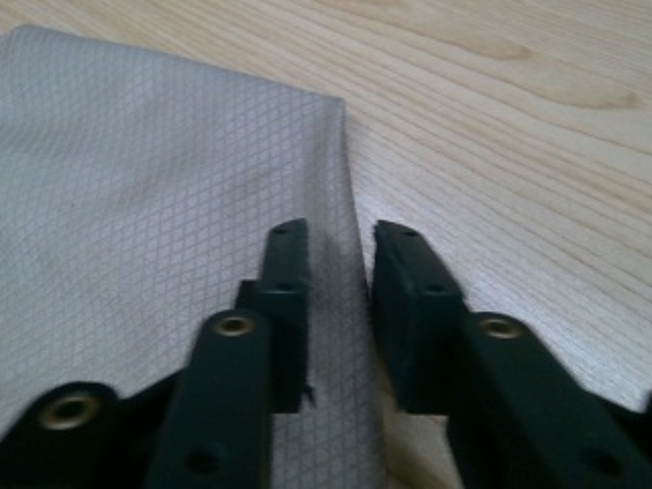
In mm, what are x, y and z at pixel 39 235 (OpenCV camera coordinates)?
(-74, -2, 111)

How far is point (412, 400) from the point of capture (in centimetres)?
7.9

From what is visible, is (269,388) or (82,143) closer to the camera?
(269,388)

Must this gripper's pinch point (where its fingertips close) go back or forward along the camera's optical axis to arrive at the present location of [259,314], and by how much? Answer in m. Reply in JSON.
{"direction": "back", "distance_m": 0.040}

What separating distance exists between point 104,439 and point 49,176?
0.314 ft

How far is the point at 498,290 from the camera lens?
0.368 feet

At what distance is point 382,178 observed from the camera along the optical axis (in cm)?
12.7

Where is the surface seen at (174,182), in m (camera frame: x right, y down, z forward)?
(-0.040, -0.016, 0.115)

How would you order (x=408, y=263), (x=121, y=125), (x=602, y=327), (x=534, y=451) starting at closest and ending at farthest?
(x=534, y=451), (x=408, y=263), (x=602, y=327), (x=121, y=125)

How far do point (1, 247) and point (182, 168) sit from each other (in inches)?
2.02

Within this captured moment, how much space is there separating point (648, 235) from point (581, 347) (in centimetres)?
3.6

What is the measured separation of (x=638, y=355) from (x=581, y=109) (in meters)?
0.071

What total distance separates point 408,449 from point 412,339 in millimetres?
29

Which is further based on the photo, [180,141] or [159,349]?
[180,141]

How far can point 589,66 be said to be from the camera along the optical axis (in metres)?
0.139

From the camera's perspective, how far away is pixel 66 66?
139mm

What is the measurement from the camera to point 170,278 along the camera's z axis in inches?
4.00

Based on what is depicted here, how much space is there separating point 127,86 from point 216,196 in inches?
2.07

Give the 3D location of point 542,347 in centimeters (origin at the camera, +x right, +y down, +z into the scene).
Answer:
(3.2, 1.5, 6.6)

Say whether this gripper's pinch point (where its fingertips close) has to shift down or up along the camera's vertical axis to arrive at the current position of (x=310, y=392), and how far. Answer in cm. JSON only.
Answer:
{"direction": "down", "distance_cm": 2.0}

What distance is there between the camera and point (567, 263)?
0.373 feet

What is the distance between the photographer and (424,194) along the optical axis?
0.124 meters

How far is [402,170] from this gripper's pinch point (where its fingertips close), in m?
0.038

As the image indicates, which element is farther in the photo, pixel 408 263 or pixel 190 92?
pixel 190 92

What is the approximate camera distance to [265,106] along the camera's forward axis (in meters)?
0.121

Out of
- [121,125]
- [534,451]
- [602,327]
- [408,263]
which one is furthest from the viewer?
[121,125]

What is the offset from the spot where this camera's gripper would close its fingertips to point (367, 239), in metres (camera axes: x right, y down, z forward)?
(0.006, -0.010, -0.009)
